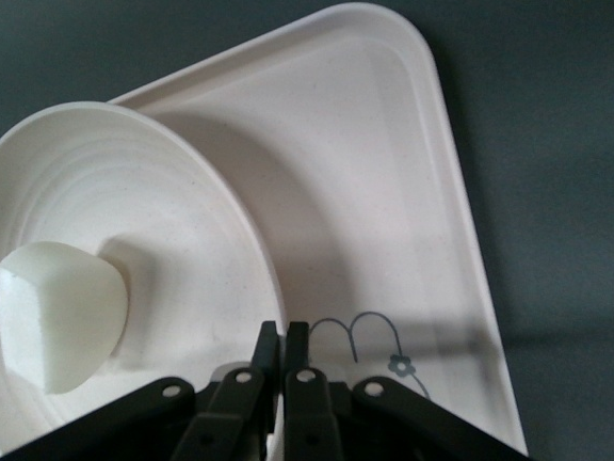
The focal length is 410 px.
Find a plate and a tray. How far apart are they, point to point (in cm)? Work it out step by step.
Plate: at (93, 177), depth: about 18.8 cm
Tray: at (318, 116), depth: about 17.4 cm
Difference across the image: about 10.5 cm
Depth difference = 18.8 - 17.4 = 1.4 cm
Total distance = sqrt(difference across the image^2 + depth difference^2) = sqrt(10.5^2 + 1.4^2) = 10.6 cm
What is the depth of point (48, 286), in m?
0.155
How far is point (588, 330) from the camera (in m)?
0.145
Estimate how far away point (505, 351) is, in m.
0.155
